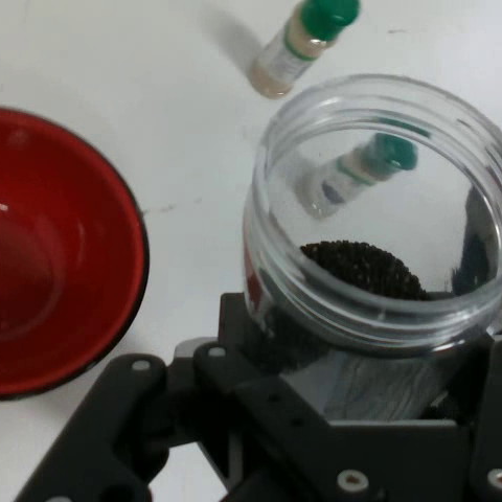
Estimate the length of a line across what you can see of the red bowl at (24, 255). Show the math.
True span ~ 14.9 cm
Opposite edges: (24, 113), (24, 393)
Apparent span = 393 - 113 = 280 px
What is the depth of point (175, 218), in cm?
43.0
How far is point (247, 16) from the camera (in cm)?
51.2
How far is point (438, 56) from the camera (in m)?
0.593
